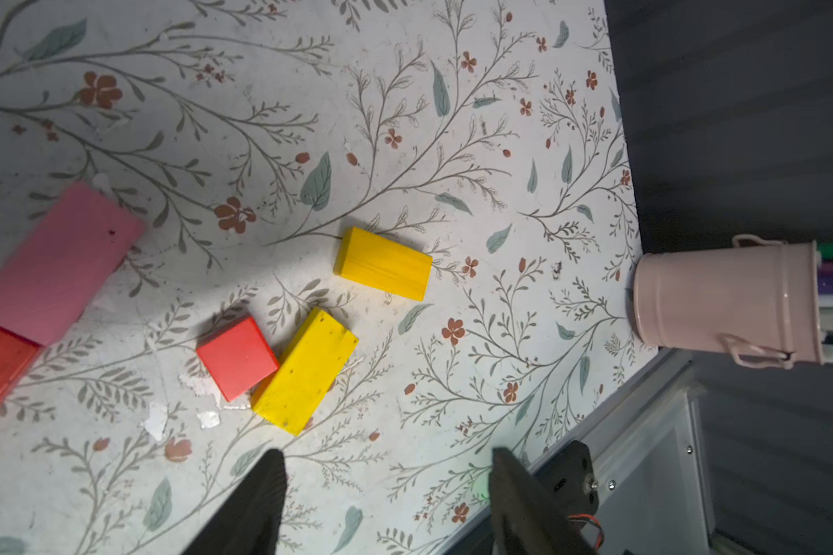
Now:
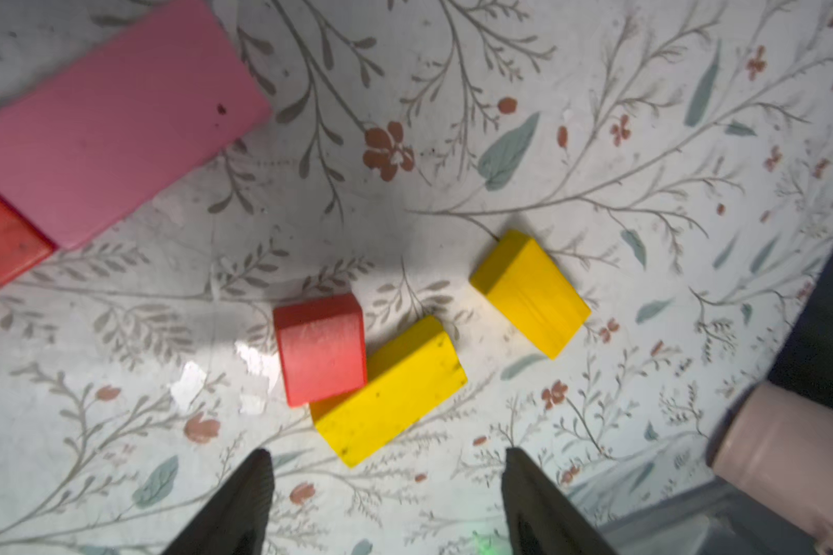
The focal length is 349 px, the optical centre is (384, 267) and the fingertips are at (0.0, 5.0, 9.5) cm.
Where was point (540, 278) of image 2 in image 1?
[373, 248]
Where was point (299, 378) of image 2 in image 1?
[227, 379]
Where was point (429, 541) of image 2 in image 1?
[411, 492]
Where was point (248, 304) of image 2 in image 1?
[178, 347]
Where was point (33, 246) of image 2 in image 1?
[26, 349]
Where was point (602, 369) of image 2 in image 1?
[484, 297]
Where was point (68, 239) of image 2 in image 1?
[45, 339]
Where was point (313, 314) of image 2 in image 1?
[224, 336]
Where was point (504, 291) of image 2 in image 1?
[352, 267]
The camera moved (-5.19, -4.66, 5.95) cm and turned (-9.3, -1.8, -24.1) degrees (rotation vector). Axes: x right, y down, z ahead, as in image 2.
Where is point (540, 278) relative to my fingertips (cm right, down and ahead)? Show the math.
Match in image 1: (373, 248)
Lens distortion: small
Corrected for the turn = (373, 248) rotated by (9.3, 1.8, 24.1) degrees = (404, 191)
Parallax in x = 404 - 540 = -136 px
Pixels from centre = 404 - 384 = 20 px
Depth = (focal length * move right - pixels from centre * move ahead) / parallax = (349 * (-5.19) - 20 * 5.95) / (-136) = (-1811.31 - 119) / (-136) = -1930.31 / (-136) = 14.2 cm
Right of the camera = (x - centre x) * depth / focal length = (540 - 384) * 14.2 / 349 = 6.3 cm
Down from the camera = (y - centre y) * depth / focal length = (278 - 267) * 14.2 / 349 = 0.4 cm
From the fingertips = (right, down, depth) - fingertips = (6.3, 0.4, 14.2) - (0.0, 5.0, 9.5) = (6.3, -4.6, 4.7) cm
Between the fingers? no
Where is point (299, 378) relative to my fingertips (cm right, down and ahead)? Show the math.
Match in image 1: (227, 379)
Lens distortion: small
Corrected for the turn = (227, 379) rotated by (9.3, 1.8, 24.1) degrees = (224, 252)
Parallax in y = 252 - 378 = -126 px
Pixels from centre = 252 - 267 = -15 px
Depth = (focal length * move down - pixels from centre * move ahead) / parallax = (349 * (-4.66) - (-15) * 5.95) / (-126) = (-1626.34 - (-89.25)) / (-126) = -1537.09 / (-126) = 12.2 cm
Right of the camera ~ -3.0 cm
Down from the camera ~ 3.6 cm
From the fingertips = (right, down, depth) - fingertips = (-3.0, 3.6, 12.2) - (0.0, 5.0, 9.5) = (-3.0, -1.4, 2.7) cm
Between the fingers? no
